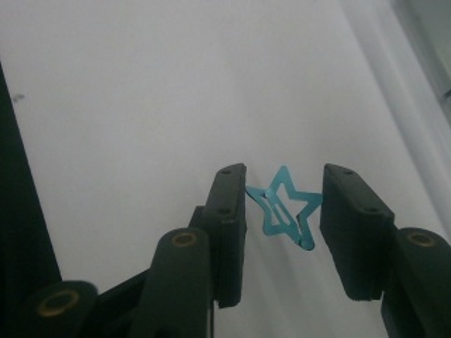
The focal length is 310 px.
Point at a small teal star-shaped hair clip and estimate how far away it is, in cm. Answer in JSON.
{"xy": [285, 207], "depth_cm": 9.0}
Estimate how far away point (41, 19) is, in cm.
15.2
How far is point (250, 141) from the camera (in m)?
0.15
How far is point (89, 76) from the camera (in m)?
0.15
